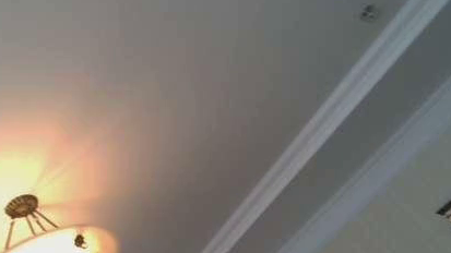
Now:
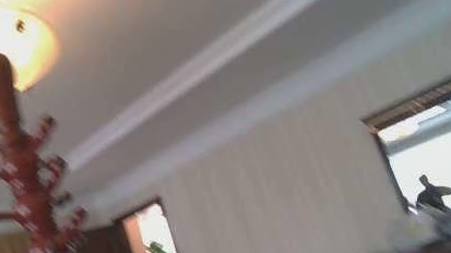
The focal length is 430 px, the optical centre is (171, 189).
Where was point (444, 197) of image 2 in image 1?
out of view
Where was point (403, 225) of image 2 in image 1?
out of view
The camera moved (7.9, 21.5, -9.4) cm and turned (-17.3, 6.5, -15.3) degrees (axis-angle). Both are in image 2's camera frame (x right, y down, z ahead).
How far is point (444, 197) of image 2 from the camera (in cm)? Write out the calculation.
Same point in image 1: out of view, so can't triangulate
Depth ≈ 296.8 cm
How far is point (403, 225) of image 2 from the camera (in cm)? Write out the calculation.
Same point in image 1: out of view, so can't triangulate
Depth ≈ 291.8 cm
